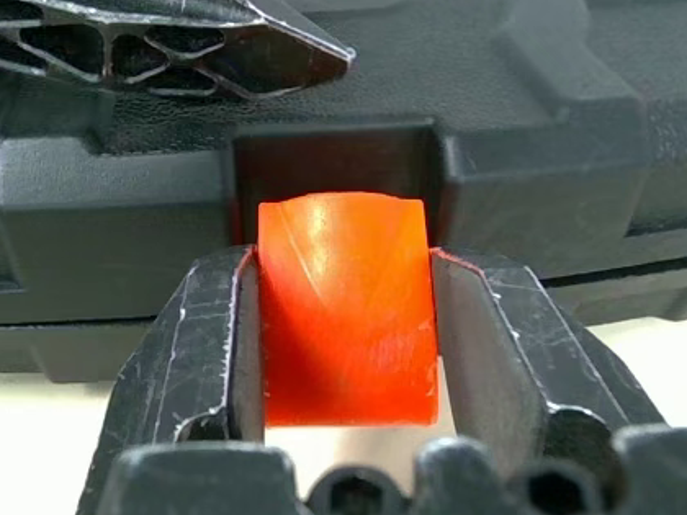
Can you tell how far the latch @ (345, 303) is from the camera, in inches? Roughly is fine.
4 inches
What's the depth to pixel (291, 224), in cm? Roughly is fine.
11 centimetres
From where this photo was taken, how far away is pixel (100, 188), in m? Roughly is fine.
0.10 metres
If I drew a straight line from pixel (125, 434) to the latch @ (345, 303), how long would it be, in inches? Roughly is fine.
2 inches
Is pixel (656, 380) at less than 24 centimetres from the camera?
Yes
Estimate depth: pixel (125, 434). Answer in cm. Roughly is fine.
6 centimetres
